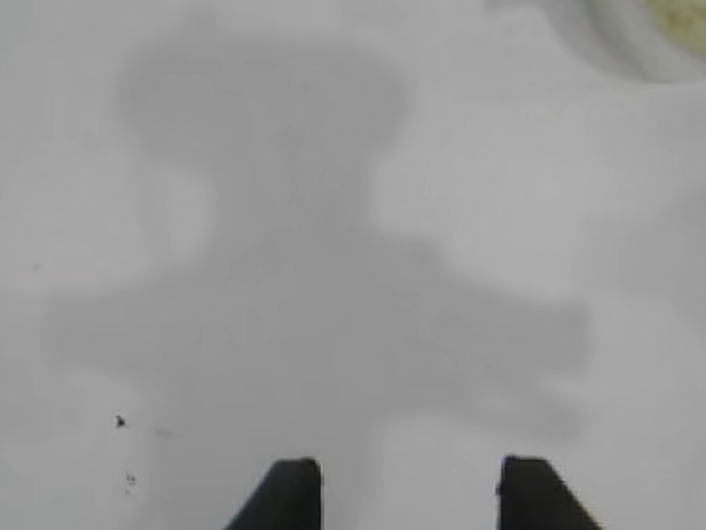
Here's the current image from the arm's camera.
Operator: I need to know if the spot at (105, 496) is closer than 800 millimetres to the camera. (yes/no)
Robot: Yes.
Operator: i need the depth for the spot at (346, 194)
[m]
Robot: ~0.312 metres.
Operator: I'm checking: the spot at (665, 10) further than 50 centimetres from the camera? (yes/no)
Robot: No.
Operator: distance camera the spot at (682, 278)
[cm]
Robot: ~30.6 centimetres.
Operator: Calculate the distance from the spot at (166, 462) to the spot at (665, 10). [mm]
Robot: ~207 millimetres.
